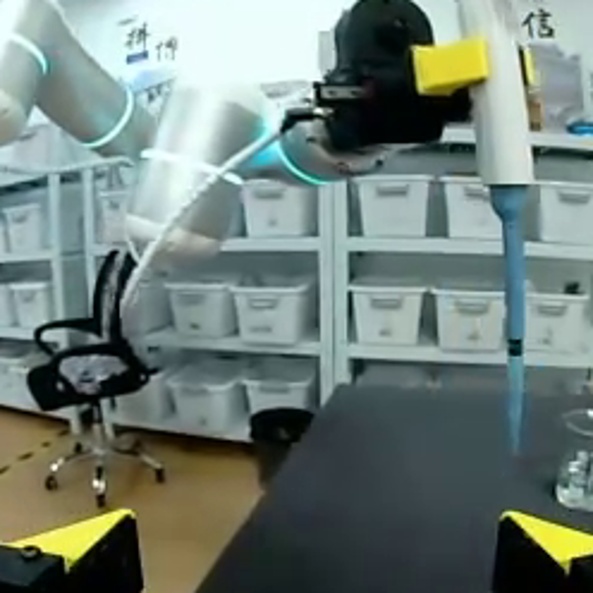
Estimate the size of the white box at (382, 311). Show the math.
True size ~ 24.7 cm
Edges: (356, 310), (420, 314)
Size in the image = sqrt((420 - 356)**2 + (314 - 310)**2) = 64 px
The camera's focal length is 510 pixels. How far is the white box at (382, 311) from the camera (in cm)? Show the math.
Depth = focal length * true size / size in the image = 510 * 24.7 / 64 = 196.8 cm
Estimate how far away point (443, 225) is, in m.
1.876
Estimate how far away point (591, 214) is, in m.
1.648
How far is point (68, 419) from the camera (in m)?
2.511
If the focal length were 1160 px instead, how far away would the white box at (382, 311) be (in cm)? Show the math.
Depth = focal length * true size / size in the image = 1160 * 24.7 / 64 = 447.7 cm
